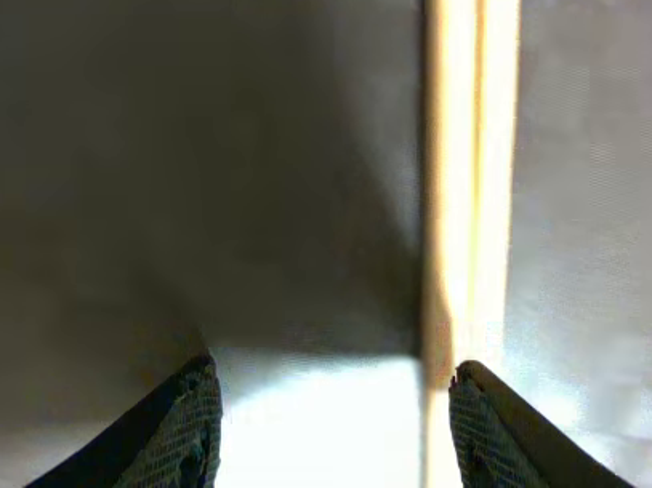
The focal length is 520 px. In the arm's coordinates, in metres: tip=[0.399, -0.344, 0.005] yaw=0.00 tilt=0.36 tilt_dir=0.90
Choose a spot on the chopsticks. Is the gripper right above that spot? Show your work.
Chopsticks: pixel (471, 152)
Going straight down, the gripper lands at: (323, 364)
Gap right in the image: about 0.028 m
Gap up in the image: about 0.041 m
Image right, in the arm's axes = (cos(yaw), sin(yaw)) = (cos(0.00), sin(0.00)) = (1.000, 0.000)
Image up, in the arm's axes = (-sin(yaw), cos(yaw)) = (0.000, 1.000)
Move = gap right * image right + gap up * image up = 0.028 * (1.000, 0.000) + 0.041 * (0.000, 1.000) = (0.028, 0.041) m
Target = tip + move = (0.399, -0.344) + (0.028, 0.041) = (0.427, -0.303) m
Length of the move = sqrt(0.028^2 + 0.041^2) = 0.050 m
Lined up (within 0.02 m)? 0.050 >= 0.02, so no
